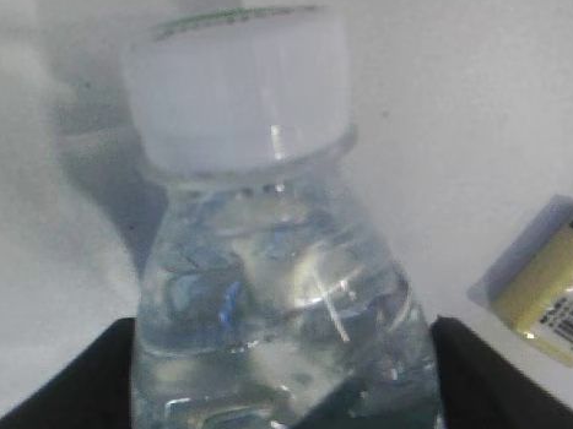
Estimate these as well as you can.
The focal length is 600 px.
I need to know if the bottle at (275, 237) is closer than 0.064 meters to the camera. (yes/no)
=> No.
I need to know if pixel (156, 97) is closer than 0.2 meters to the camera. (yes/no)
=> Yes.
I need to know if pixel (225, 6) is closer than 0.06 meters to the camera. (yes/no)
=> No.
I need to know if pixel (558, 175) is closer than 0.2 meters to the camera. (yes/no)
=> Yes.
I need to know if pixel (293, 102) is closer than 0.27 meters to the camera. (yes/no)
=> Yes.
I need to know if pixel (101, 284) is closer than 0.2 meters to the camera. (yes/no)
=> Yes.
